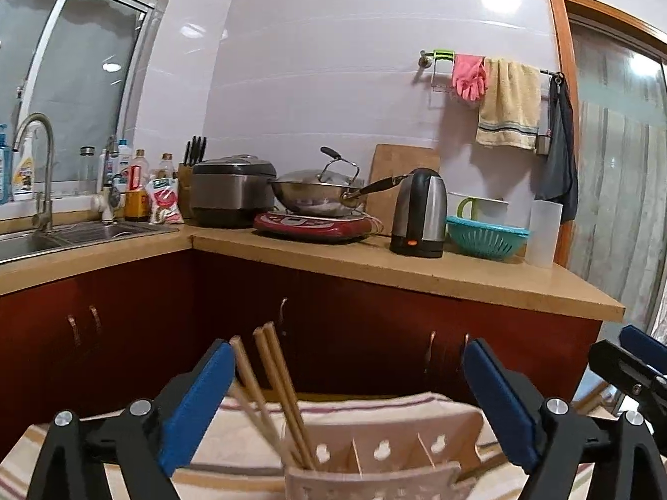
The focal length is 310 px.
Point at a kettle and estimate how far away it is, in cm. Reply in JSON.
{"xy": [420, 208], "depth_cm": 74.4}
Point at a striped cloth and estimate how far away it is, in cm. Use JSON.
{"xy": [231, 487], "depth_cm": 26.8}
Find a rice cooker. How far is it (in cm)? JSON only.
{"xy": [231, 188], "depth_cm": 90.1}
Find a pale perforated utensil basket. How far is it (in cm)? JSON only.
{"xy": [387, 480], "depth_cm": 18.0}
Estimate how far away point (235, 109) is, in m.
1.324
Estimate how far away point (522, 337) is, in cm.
57.7
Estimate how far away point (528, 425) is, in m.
0.068
